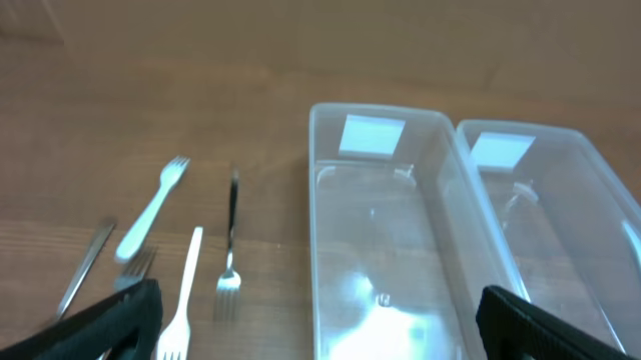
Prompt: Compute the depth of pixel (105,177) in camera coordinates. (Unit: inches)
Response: 16.5 inches

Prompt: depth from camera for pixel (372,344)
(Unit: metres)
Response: 0.333 metres

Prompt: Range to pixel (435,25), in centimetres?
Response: 55.6 centimetres

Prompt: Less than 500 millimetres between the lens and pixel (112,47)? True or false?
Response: False

